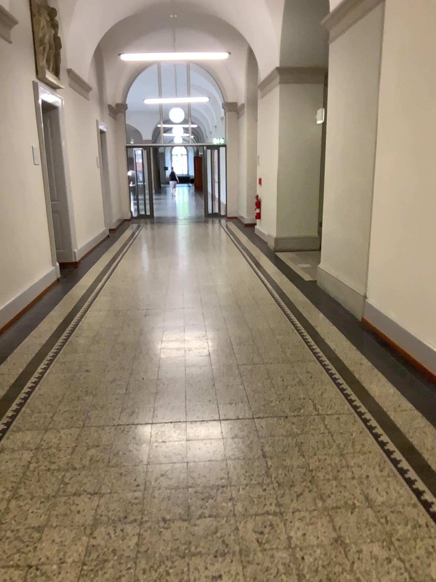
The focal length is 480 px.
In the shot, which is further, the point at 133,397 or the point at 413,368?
the point at 413,368

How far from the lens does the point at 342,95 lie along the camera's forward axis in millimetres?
4582

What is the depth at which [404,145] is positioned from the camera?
366cm

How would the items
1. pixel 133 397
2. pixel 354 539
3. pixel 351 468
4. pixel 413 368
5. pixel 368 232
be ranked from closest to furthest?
1. pixel 354 539
2. pixel 351 468
3. pixel 133 397
4. pixel 413 368
5. pixel 368 232

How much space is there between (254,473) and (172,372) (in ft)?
4.32

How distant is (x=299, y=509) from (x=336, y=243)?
3.31m

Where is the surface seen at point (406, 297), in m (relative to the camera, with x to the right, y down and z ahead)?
(1.48, 0.07, 3.79)

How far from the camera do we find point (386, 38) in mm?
3781

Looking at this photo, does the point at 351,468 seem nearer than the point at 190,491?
No

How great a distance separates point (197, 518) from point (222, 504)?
0.14 metres

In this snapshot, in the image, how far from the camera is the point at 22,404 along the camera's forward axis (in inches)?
120

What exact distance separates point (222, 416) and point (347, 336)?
67.2 inches

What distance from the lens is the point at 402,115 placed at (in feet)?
12.0

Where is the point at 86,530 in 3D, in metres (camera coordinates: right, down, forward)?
(-0.55, 1.00, 2.00)

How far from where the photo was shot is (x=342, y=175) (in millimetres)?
4684

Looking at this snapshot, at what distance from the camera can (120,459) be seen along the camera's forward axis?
8.11 feet

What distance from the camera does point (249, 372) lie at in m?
3.52

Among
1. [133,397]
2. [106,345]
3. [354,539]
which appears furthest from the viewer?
[106,345]

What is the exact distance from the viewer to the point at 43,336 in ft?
14.1

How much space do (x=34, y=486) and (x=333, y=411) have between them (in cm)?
173

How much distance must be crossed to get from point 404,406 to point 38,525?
217cm

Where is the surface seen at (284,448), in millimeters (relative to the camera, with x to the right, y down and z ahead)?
(348, 848, 2566)
